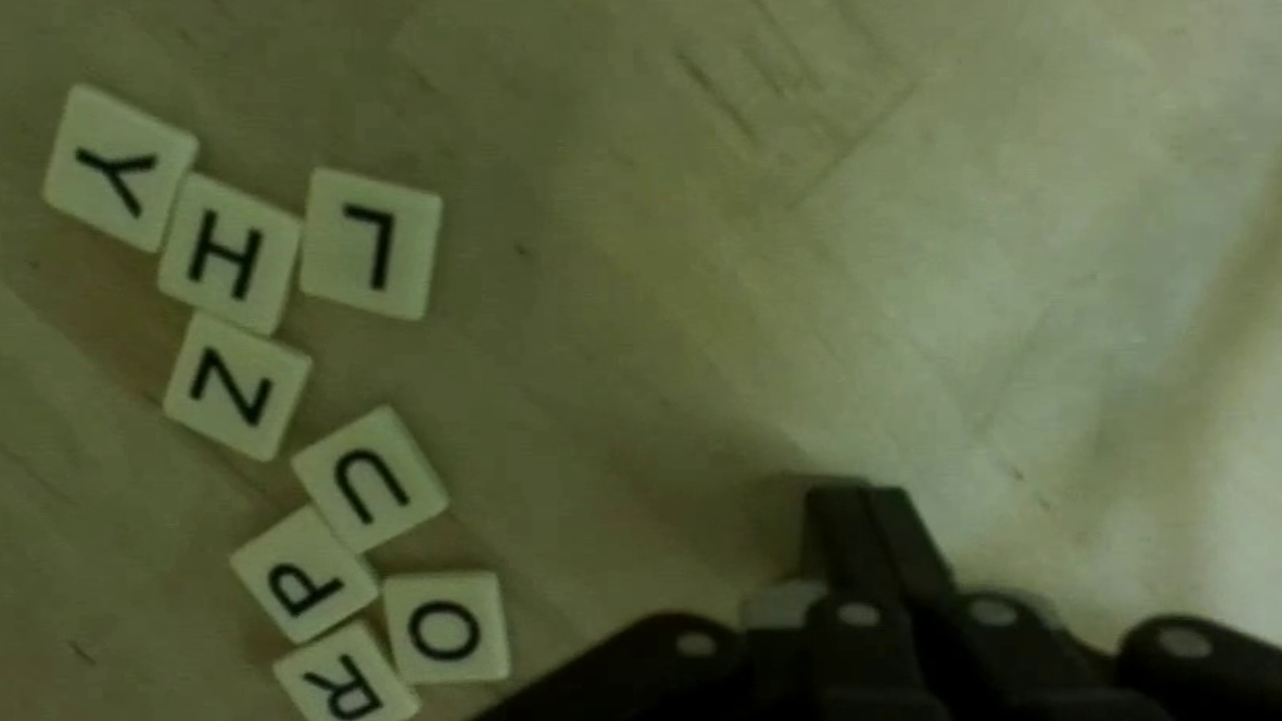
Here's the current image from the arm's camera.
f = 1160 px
Width of the tile at (123,156) please.
Answer: 19mm
For this image, determine the depth of the tile at (123,156).
Answer: 167mm
